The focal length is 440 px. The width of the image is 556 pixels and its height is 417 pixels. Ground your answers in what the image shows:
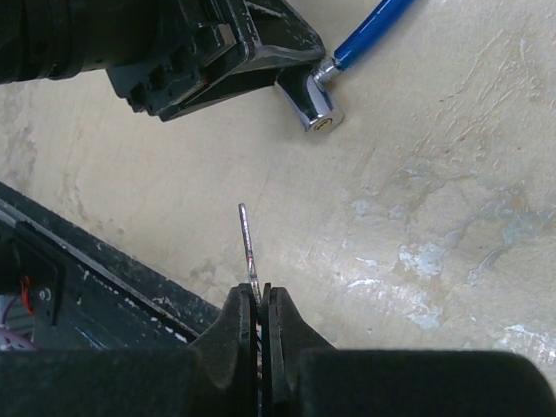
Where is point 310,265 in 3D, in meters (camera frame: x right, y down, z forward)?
(0.020, 0.036, 0.274)

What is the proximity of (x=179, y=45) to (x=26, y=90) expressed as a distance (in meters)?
0.415

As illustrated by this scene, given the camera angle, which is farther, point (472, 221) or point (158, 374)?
point (472, 221)

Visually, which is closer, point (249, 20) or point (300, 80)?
point (249, 20)

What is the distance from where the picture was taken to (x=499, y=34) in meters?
0.203

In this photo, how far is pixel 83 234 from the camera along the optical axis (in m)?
0.437

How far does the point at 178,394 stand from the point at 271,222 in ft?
0.846

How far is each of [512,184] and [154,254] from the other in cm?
27.5

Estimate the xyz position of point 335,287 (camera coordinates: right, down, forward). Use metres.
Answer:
(0.035, 0.048, 0.264)

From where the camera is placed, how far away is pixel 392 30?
0.765ft

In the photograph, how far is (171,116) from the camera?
23.8cm

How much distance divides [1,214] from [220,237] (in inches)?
15.61

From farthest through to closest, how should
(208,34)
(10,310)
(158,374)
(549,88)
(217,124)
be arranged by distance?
(10,310), (217,124), (549,88), (208,34), (158,374)

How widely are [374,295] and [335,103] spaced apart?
11.2cm

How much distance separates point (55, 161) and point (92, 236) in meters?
0.104

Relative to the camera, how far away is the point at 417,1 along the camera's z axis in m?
0.224

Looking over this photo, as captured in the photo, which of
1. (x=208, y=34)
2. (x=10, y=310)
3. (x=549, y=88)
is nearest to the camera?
(x=208, y=34)

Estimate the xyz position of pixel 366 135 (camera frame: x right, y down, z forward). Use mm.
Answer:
(50, -41, 246)

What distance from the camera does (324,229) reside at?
0.872 ft

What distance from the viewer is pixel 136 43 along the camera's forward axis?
7.10 inches

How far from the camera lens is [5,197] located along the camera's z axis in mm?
550

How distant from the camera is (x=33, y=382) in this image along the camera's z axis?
32 mm
